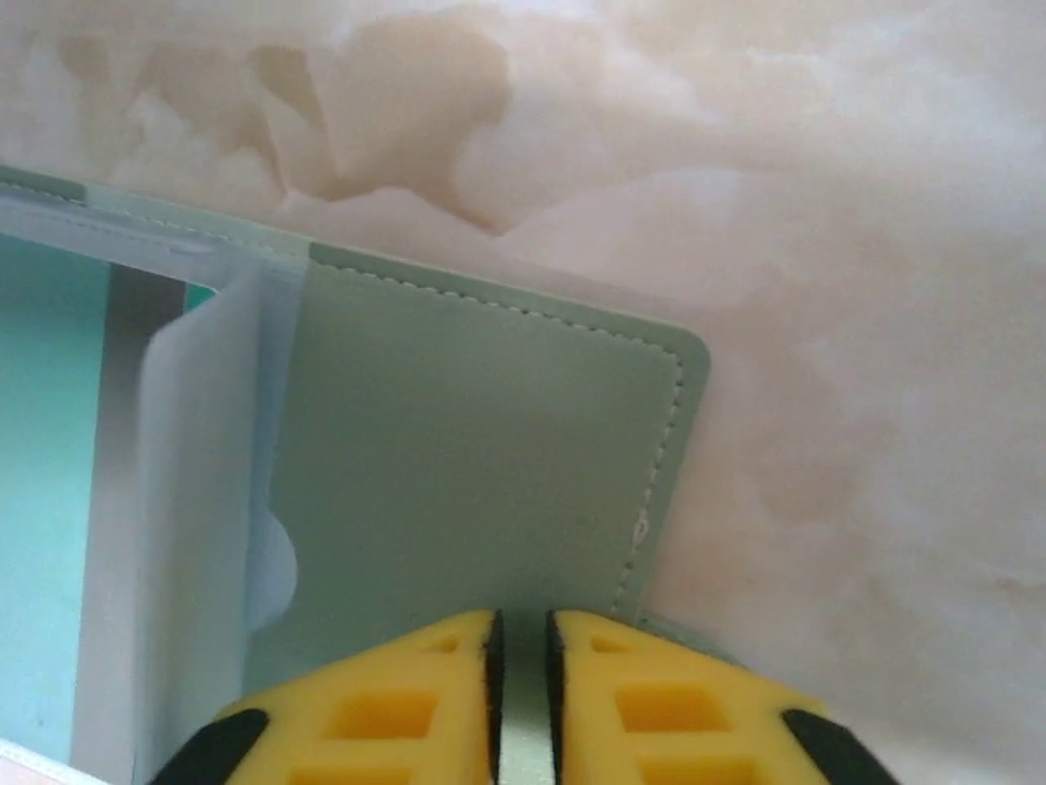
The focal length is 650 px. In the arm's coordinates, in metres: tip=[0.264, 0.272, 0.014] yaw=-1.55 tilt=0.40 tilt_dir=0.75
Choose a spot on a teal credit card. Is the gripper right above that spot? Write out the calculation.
Teal credit card: pixel (82, 318)
Spot straight below the gripper: (532, 632)
Offset right in the image ~ -0.075 m
Offset up in the image ~ 0.048 m
Image right, in the arm's axes = (cos(yaw), sin(yaw)) = (cos(-1.55), sin(-1.55)) = (0.021, -1.000)
Image up, in the arm's axes = (-sin(yaw), cos(yaw)) = (1.000, 0.021)
Move = offset right * image right + offset up * image up = -0.075 * (0.021, -1.000) + 0.048 * (1.000, 0.021) = (0.046, 0.076) m
Goal = tip + move = (0.264, 0.272) + (0.046, 0.076) = (0.310, 0.348) m
Distance to move = sqrt(0.046**2 + 0.076**2) = 0.089 m
Lined up (within 0.02 m)? 0.089 >= 0.02, so no
